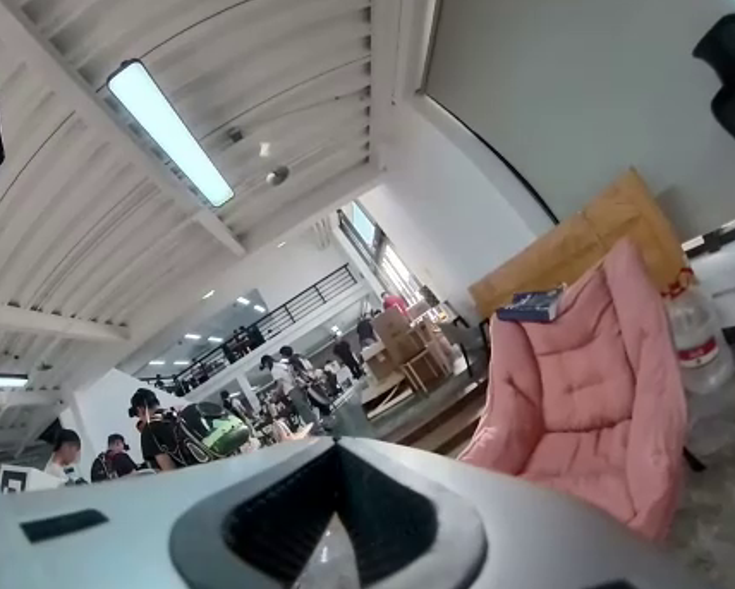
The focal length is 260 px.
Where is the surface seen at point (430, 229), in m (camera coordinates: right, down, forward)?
(0.710, -0.735, 2.887)

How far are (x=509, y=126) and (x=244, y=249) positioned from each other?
2607 millimetres

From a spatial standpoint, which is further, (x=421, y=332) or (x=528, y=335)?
(x=421, y=332)

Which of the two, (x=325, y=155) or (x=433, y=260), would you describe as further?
(x=433, y=260)

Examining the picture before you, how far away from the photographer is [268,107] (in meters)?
1.59

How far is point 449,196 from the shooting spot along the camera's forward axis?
225.5 centimetres

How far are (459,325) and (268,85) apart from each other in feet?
8.26

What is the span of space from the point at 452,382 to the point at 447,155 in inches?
83.82

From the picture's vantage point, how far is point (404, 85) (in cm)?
181.3

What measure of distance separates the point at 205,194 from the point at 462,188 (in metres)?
1.95

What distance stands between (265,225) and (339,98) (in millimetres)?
1473

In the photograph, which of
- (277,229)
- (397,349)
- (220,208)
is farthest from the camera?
(397,349)

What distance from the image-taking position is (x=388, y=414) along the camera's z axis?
2.67 metres

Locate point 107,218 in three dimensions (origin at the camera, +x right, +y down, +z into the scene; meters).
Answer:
(-1.862, -0.595, 1.312)

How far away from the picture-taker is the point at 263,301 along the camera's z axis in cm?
469.0

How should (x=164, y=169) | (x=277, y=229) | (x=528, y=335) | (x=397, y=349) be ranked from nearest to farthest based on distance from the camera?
(x=528, y=335)
(x=164, y=169)
(x=277, y=229)
(x=397, y=349)

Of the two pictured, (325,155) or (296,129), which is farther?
(325,155)

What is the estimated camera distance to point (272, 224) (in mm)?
2668

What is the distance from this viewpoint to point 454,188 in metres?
2.13

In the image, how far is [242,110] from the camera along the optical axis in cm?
148.0

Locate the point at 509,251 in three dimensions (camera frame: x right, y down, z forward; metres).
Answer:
(1.134, -0.349, 1.972)

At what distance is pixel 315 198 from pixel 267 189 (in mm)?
609

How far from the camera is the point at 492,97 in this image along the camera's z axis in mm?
1469
